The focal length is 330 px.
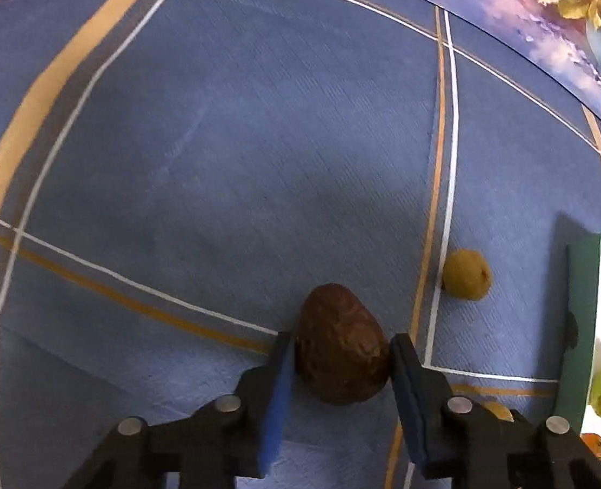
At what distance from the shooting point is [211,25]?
0.526 ft

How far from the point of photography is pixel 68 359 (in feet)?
0.34

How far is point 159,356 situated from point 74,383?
0.138ft

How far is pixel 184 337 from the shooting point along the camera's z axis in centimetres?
11.9

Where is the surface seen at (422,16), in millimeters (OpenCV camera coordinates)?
(91, -183, 205)

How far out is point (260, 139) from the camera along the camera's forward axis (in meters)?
0.15

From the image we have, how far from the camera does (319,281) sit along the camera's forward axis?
0.442 feet

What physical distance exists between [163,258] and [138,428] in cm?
7.1

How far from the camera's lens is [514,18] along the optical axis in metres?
0.20

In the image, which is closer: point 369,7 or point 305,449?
point 305,449

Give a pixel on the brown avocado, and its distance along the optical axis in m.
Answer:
(340, 344), 0.104 m

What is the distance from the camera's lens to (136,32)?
15.0 cm

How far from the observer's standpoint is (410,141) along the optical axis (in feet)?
0.53

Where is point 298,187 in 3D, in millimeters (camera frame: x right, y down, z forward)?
(-1, -25, 143)

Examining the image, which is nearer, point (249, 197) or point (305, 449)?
point (305, 449)

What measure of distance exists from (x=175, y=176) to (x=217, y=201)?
22 millimetres

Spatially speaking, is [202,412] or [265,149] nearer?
[202,412]

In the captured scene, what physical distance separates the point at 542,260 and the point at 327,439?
16.1 centimetres
